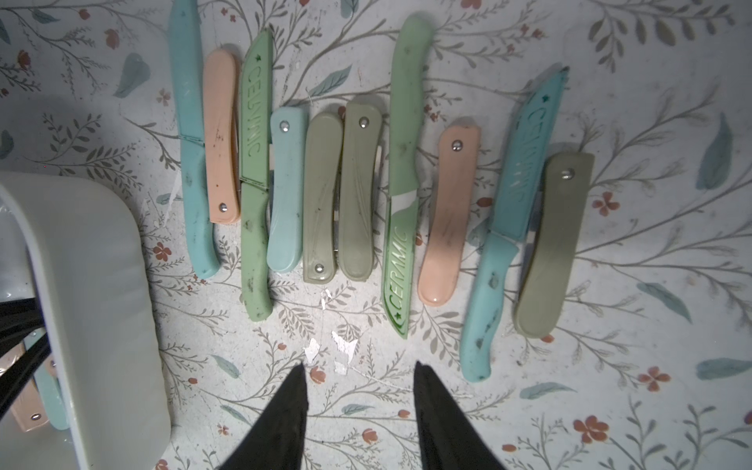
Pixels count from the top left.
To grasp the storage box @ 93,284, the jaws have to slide left.
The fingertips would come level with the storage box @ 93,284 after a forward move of 6 cm.
